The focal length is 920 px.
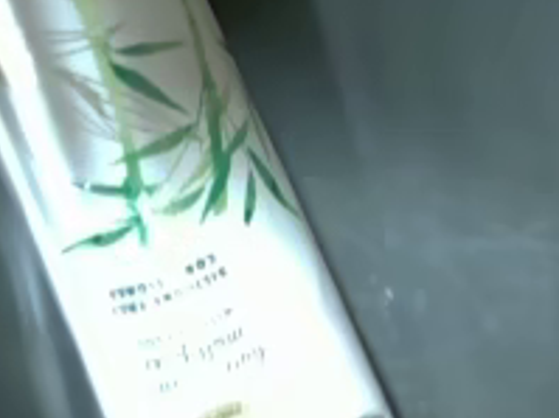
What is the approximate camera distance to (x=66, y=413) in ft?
0.750

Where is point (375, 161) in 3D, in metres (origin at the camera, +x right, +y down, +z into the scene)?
(0.022, -0.011, 0.217)

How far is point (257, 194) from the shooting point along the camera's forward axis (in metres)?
0.192

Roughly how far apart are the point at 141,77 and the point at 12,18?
0.087ft

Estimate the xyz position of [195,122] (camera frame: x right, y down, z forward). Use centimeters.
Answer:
(-1.7, -1.7, 18.3)

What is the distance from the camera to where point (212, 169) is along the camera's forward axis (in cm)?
18.5

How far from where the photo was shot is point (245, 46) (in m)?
0.210

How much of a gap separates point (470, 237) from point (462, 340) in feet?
0.087

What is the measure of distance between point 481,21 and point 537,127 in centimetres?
2.8

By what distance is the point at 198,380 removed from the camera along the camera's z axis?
19.5cm

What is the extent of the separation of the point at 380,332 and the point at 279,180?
52mm

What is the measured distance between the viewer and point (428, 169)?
21.7 centimetres

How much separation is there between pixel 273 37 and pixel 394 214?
0.050 meters

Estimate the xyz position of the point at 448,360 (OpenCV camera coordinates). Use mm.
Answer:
(41, 38, 229)

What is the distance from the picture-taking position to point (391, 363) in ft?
0.751

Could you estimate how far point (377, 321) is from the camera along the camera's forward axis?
226 mm

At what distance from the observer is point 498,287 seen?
0.224m
